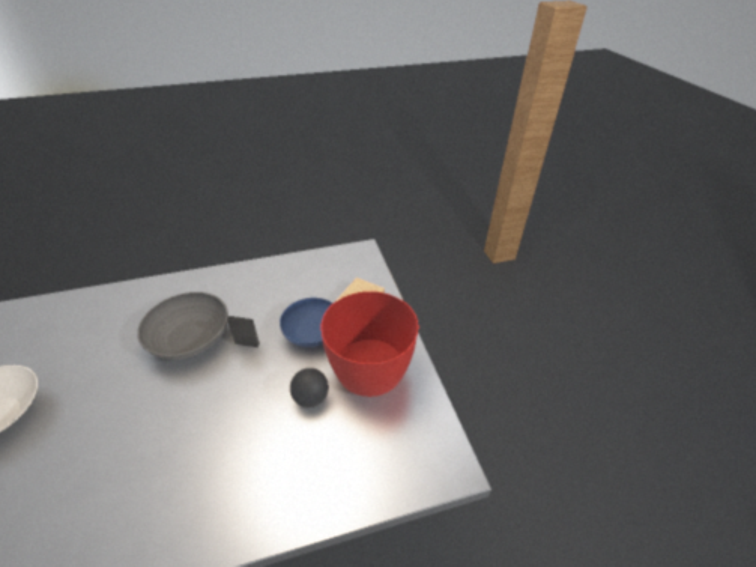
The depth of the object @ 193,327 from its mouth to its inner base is 0.04 m.
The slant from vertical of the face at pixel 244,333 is 0°.
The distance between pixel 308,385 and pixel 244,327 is 0.19 m.
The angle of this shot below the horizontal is 43°.
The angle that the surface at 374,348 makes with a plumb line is 88°.
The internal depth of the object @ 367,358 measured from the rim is 0.11 m.
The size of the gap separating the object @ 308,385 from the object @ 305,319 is 0.06 m.
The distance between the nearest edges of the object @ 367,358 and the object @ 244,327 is 0.14 m.
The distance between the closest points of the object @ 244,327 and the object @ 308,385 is 0.13 m.
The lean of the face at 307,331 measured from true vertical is 90°.
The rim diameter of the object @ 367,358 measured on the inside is 0.16 m.
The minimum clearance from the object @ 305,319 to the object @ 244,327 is 0.04 m.
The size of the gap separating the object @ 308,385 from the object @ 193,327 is 0.18 m.
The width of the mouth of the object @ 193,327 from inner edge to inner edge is 0.16 m.
